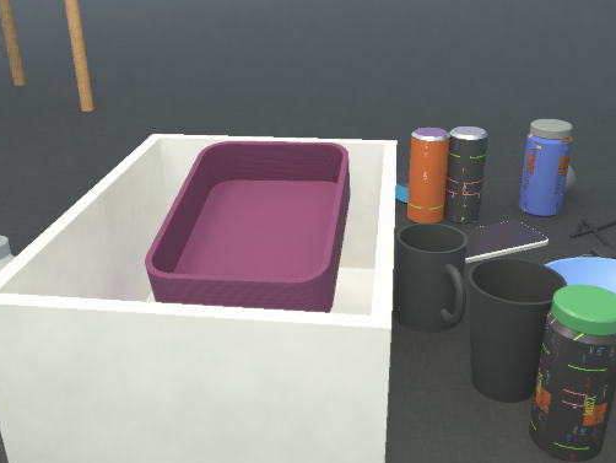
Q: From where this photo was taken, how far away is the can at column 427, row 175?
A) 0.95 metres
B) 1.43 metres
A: A
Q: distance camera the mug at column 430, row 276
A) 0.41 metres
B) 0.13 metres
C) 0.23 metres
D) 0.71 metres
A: D
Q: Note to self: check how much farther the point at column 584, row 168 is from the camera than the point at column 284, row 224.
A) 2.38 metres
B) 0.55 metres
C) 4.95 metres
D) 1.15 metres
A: B
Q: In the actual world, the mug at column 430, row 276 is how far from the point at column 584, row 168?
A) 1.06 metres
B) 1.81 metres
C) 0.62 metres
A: C
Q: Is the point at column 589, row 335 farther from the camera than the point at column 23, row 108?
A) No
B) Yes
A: A
